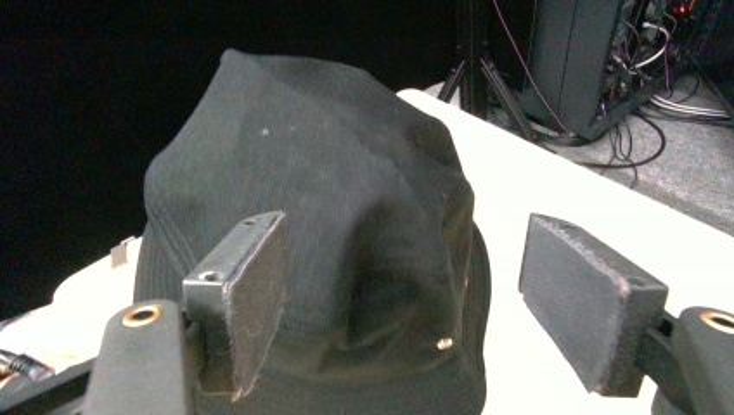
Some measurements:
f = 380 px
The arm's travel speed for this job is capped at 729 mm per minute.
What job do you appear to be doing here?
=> Picking up a dark hat
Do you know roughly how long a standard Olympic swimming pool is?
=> 50 metres
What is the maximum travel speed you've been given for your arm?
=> 729 mm per minute
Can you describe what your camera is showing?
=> A dark fabric hat lies on a white table between two black gripper fingers, with a black backdrop and some cabled equipment behind it.
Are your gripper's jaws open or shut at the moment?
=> The jaws are open, with a wide gap between them.
Is it the surface at (655, 211) or the hat @ (329, 225) that's closer to the camera?
=> the hat @ (329, 225)
